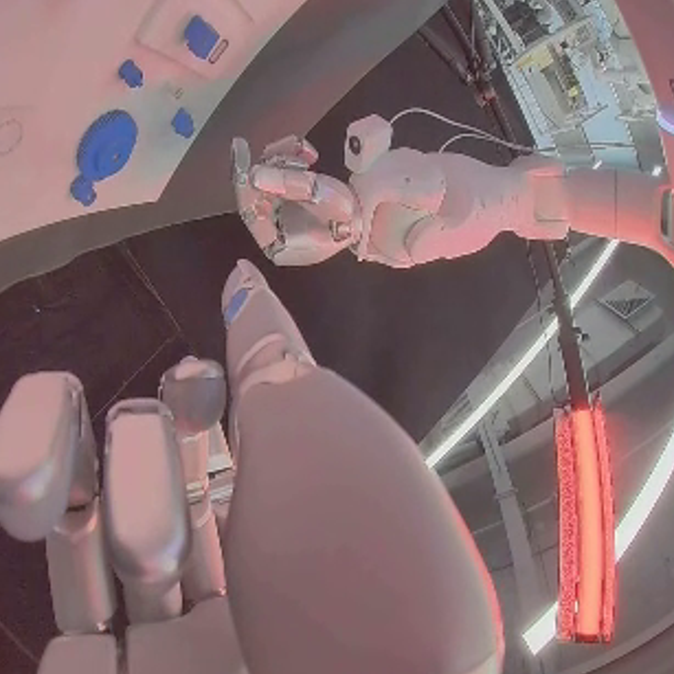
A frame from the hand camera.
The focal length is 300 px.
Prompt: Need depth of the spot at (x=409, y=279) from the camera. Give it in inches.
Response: 46.3 in

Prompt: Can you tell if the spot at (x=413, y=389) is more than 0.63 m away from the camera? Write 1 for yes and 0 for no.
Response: 1

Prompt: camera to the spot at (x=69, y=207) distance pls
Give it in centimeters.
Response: 21.4 cm

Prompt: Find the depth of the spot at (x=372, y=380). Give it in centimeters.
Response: 121.2 cm

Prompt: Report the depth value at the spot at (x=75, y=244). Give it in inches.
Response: 10.3 in

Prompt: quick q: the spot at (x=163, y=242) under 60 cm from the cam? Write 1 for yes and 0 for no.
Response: 0

